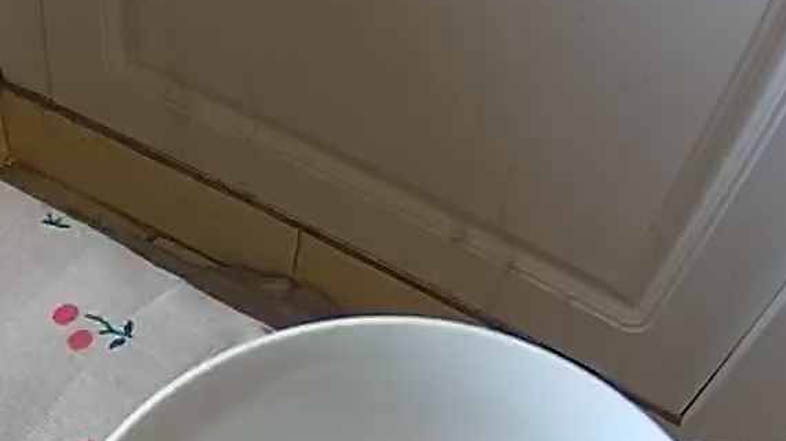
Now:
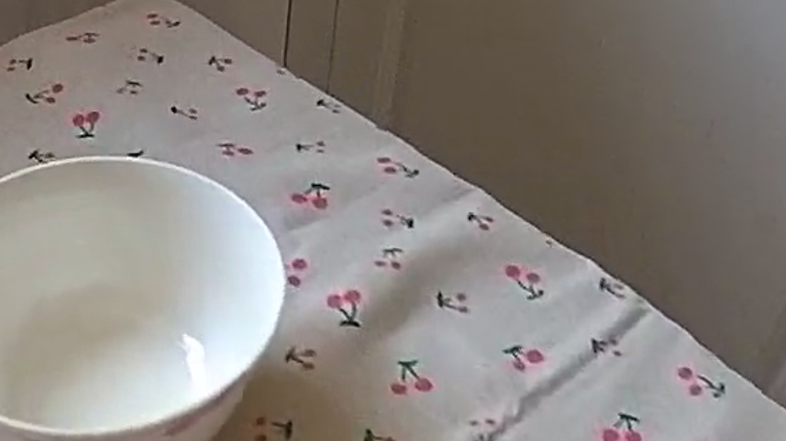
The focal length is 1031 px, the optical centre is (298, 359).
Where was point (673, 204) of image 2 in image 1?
[511, 65]
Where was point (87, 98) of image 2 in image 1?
out of view
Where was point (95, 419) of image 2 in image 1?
out of view
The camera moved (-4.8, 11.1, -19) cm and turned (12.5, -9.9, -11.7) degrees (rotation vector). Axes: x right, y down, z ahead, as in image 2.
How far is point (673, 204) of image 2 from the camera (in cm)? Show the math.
Same point in image 1: (511, 65)
Lens distortion: too large to triangulate
Depth: about 75.8 cm
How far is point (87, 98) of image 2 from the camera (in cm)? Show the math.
Same point in image 1: out of view, so can't triangulate
Depth: about 42.5 cm
